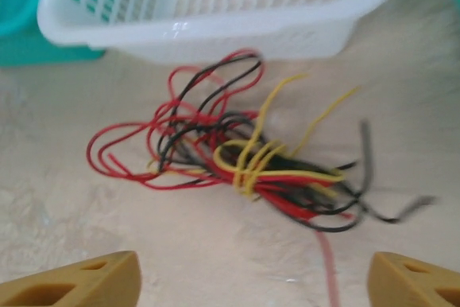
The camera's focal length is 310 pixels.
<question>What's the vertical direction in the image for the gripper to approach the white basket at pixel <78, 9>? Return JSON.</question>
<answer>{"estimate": "up"}</answer>
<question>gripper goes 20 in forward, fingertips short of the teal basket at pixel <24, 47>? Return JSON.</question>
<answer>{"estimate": false}</answer>
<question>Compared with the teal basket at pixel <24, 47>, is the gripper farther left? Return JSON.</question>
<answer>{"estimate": false}</answer>
